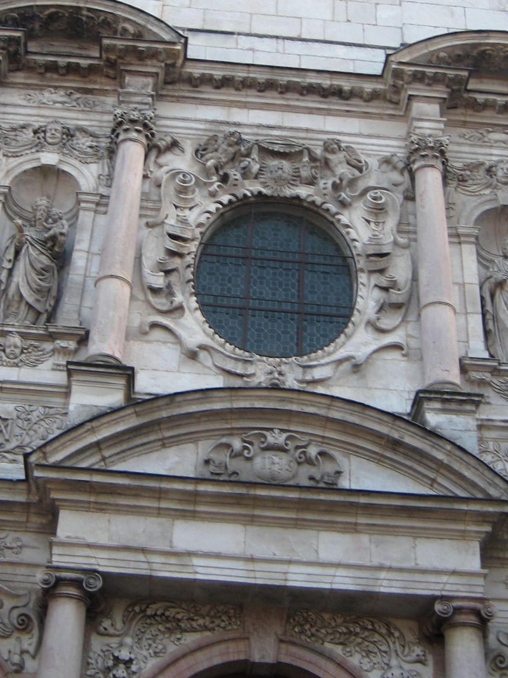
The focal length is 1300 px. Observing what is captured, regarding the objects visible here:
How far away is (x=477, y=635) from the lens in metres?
10.1

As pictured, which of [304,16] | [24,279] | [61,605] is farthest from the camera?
[304,16]

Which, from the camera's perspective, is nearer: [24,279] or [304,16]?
[24,279]

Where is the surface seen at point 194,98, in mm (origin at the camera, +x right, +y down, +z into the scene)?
(-620, -2496, 13361)

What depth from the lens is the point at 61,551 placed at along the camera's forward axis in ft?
33.0

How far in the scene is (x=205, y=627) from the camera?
34.1 feet

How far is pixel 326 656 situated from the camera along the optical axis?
1035cm

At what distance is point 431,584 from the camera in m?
10.2

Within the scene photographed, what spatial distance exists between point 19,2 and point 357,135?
3.79 metres

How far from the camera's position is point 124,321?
11.6 m

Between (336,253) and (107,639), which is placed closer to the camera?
(107,639)

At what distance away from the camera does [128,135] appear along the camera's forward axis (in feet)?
41.5

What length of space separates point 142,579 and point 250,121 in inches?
206

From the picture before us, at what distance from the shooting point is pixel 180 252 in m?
12.3

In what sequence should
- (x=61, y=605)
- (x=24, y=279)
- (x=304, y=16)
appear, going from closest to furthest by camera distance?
(x=61, y=605), (x=24, y=279), (x=304, y=16)

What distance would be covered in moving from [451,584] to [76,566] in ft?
9.43

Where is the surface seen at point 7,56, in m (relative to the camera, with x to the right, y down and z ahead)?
(-2.54, -2.90, 13.17)

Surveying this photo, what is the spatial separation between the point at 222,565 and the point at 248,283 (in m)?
3.38

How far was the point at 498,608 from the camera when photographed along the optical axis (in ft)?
34.6

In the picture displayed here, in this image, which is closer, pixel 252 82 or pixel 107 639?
pixel 107 639

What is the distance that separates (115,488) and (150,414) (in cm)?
70

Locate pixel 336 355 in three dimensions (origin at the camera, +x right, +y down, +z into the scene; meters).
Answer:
(0.74, 0.15, 11.82)

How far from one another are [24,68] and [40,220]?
1878 millimetres
